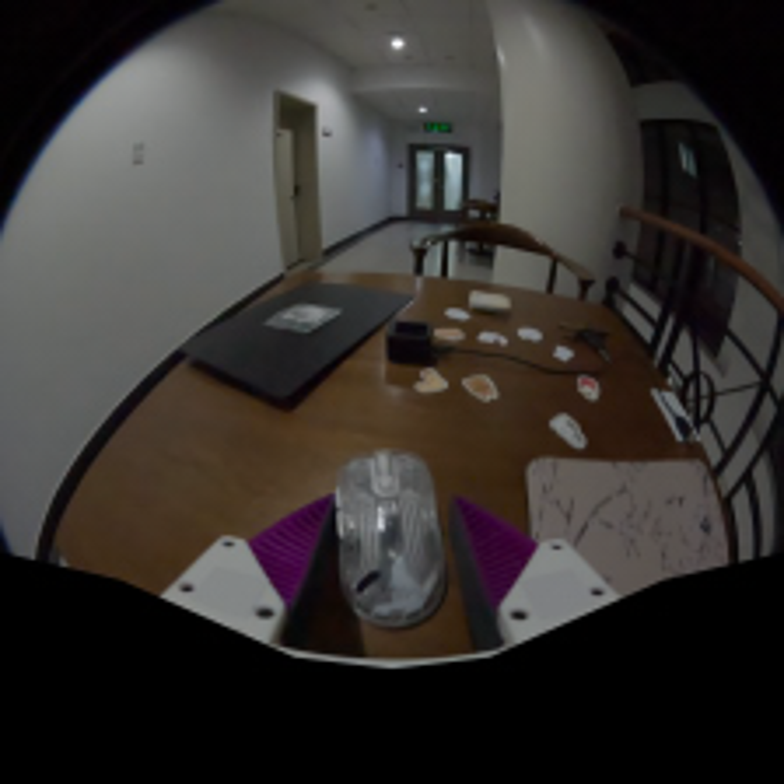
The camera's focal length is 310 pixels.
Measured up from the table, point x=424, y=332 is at 3.0 cm.
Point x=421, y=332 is 3.0 cm above the table.
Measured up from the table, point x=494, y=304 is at 1.7 cm.
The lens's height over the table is 19.2 cm.
